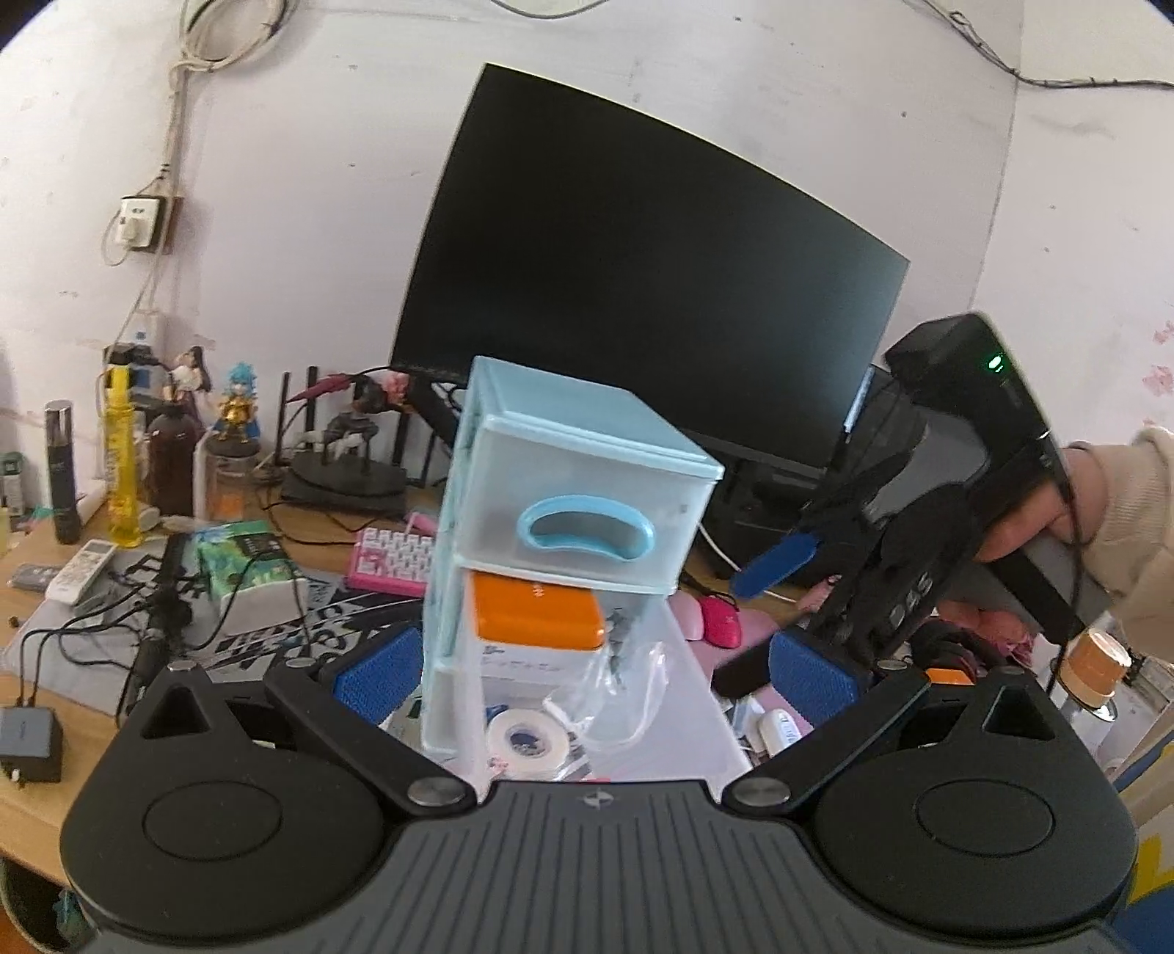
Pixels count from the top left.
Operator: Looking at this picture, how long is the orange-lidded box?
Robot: 8.5 cm
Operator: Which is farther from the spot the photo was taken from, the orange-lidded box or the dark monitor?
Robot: the dark monitor
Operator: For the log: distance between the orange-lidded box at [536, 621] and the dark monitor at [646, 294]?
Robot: 39.3 cm
